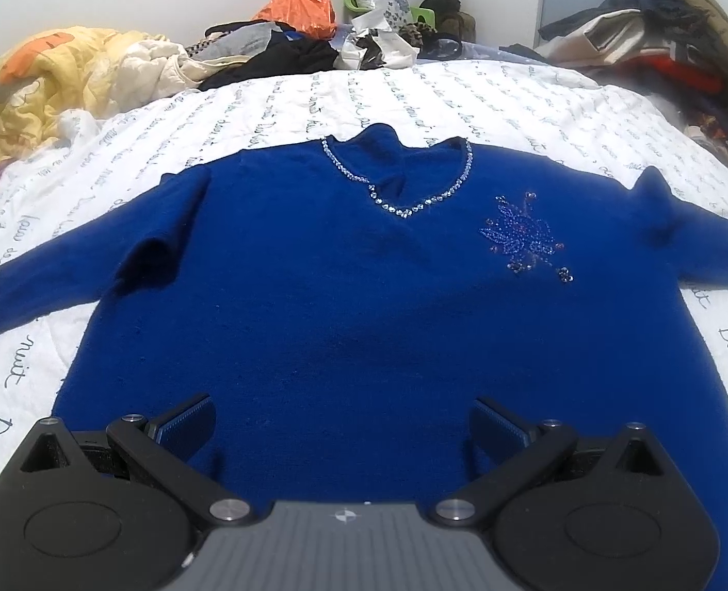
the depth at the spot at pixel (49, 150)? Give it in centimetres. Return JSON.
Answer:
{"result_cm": 48.9}
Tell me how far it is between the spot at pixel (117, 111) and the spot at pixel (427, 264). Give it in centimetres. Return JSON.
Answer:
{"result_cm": 76.7}
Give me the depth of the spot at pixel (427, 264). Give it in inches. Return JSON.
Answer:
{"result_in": 9.4}
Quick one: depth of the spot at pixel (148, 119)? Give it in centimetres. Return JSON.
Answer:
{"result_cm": 51.2}
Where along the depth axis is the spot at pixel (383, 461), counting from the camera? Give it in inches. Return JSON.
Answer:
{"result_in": 6.0}
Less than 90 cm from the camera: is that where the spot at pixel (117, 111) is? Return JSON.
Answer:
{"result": true}
